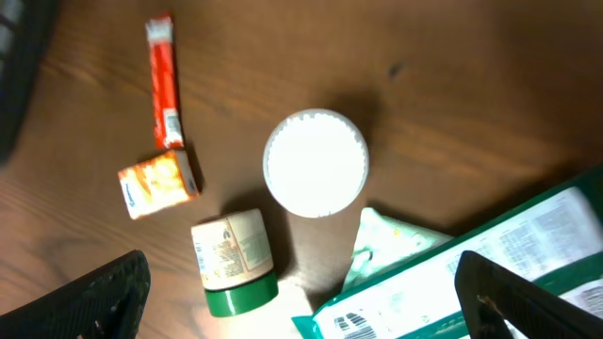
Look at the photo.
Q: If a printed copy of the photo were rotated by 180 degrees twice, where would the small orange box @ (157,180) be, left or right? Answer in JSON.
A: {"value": "left"}
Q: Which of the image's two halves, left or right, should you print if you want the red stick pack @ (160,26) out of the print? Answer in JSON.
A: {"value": "right"}
